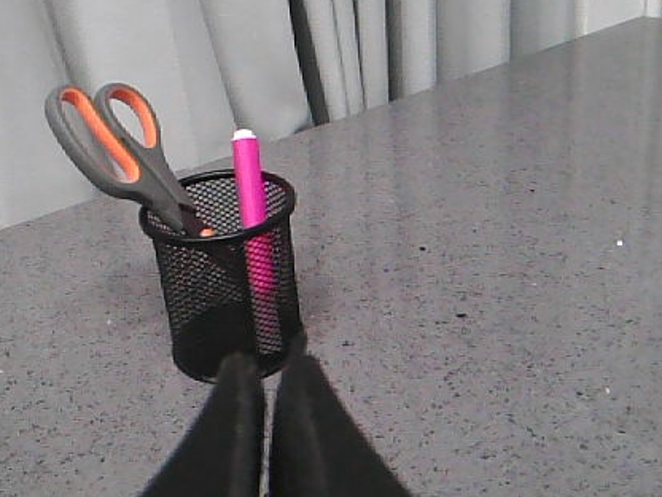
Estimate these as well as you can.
Q1. Determine the distance from the surface at (319, 171) to the surface at (89, 459).
A1. 353 mm

Q2. Could you figure out which of the surface at (323, 5) and the surface at (514, 320) is farther away?
A2. the surface at (323, 5)

Q3. Which has the larger depth value, the surface at (89, 459) or the surface at (223, 128)?
A3. the surface at (223, 128)

Q4. How far would I have to move to get from the surface at (514, 320) to the surface at (223, 128) in a straight line?
A4. 360 mm

Q5. Tell me how far into the scene the surface at (5, 394) sits, measured from the camera.
A5. 451 mm

Q6. What distance separates the surface at (465, 226) from the camera?
A6. 584 mm

Q7. How far away from the viewer does the surface at (319, 171) sit?
A7. 688 mm

